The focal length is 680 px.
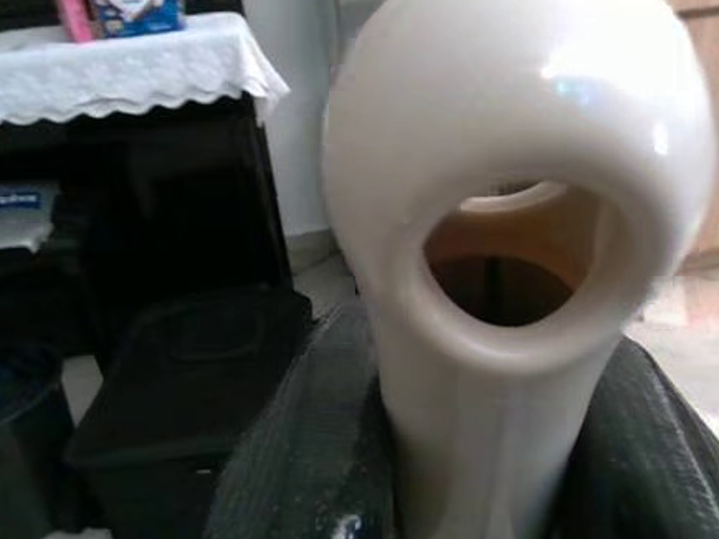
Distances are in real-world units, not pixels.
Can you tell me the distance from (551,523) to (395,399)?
31 mm

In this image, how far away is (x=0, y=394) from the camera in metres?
1.062

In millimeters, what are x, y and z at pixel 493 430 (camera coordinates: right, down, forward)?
(12, 15, 60)

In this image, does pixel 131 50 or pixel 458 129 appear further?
pixel 131 50

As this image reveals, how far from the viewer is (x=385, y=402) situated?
0.221ft

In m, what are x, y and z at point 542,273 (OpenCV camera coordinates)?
(0.017, 0.000, 0.061)

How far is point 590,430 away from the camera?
0.073 metres

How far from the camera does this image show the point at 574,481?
0.244 ft

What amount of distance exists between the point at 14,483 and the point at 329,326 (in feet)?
3.758

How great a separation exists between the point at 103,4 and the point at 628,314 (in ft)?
3.995

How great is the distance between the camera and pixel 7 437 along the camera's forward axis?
1024 millimetres

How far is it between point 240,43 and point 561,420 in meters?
1.151

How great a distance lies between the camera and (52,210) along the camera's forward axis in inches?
47.10

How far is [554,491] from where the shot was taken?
0.072 m

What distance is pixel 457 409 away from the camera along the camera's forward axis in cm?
6.0

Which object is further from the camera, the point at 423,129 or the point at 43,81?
the point at 43,81

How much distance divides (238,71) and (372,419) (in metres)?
1.134

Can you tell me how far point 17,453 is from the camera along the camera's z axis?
1.039 meters

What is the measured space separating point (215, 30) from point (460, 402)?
46.81 inches

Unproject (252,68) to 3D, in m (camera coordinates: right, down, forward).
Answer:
(-0.176, -0.333, 1.133)
